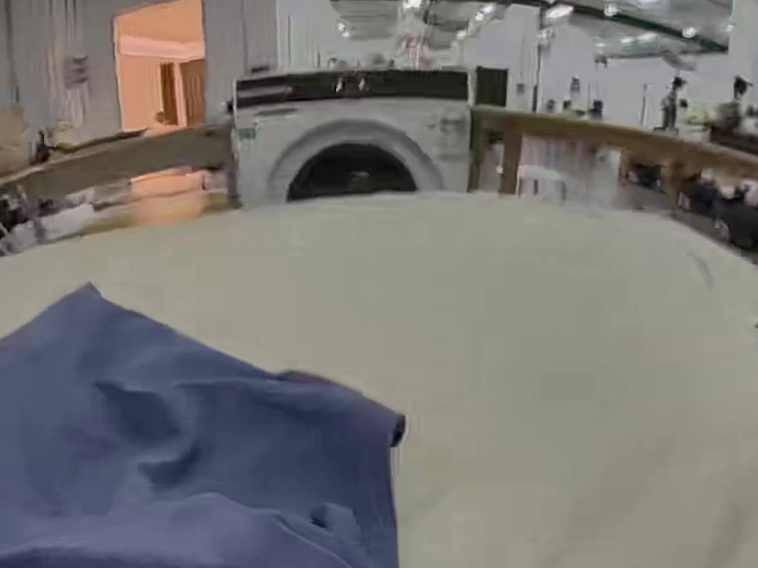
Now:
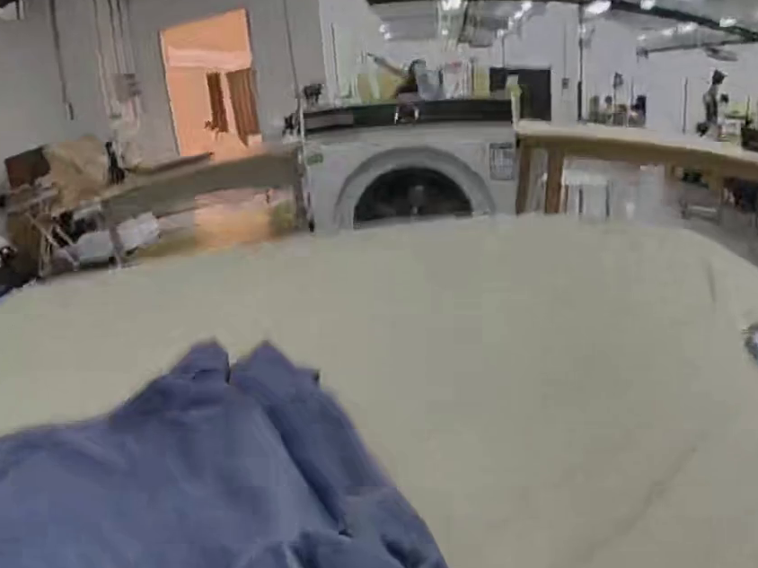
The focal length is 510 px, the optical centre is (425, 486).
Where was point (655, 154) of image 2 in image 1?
[621, 139]
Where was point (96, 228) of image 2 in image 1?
[30, 217]
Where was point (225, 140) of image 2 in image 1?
[170, 128]
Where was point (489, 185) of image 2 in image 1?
[438, 165]
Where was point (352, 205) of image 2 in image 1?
[286, 183]
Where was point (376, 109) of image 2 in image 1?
[317, 79]
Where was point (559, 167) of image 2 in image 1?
[516, 154]
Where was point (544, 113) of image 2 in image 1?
[500, 106]
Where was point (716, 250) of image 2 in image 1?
[699, 239]
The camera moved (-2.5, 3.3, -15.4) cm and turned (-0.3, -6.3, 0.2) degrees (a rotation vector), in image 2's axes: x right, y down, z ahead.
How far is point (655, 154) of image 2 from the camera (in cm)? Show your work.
Match in image 1: (621, 139)
Lens distortion: too large to triangulate
Depth by eye ≈ 112.3 cm
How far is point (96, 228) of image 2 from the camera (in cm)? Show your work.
Match in image 1: (30, 217)
Lens distortion: too large to triangulate
Depth by eye ≈ 307.9 cm
